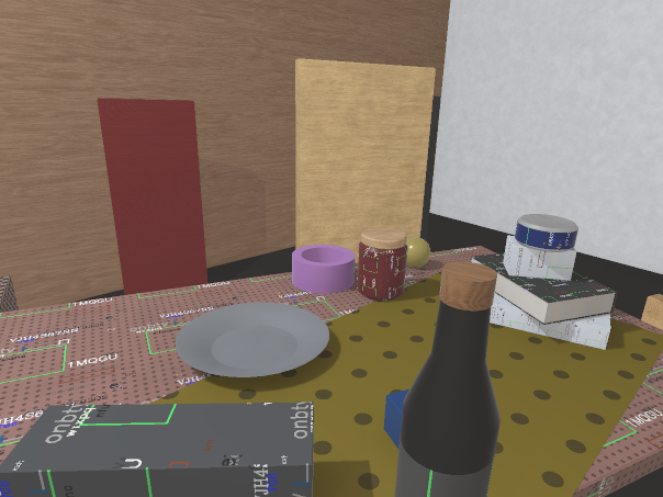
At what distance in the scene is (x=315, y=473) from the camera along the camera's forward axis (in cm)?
42.5

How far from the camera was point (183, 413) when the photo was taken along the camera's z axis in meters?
0.40

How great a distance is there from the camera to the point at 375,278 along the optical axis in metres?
0.75

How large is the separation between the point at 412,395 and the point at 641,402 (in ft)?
1.29

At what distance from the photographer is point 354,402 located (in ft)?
1.71

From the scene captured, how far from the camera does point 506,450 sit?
17.74 inches

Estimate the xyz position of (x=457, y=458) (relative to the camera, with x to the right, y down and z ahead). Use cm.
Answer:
(7.2, 12.0, 27.0)

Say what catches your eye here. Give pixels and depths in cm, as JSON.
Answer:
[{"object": "plate", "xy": [251, 339], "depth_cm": 63.7}, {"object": "can", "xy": [546, 233], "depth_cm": 65.6}, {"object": "book", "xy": [551, 293], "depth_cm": 64.4}]

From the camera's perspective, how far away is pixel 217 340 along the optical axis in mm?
633

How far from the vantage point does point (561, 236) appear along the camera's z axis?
2.143ft

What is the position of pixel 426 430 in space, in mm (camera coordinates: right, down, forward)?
(55, 105, 273)

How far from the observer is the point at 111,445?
0.36 m

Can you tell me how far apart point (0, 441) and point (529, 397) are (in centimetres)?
53.2

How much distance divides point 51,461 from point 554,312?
22.54 inches

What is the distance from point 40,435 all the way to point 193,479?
0.12 m
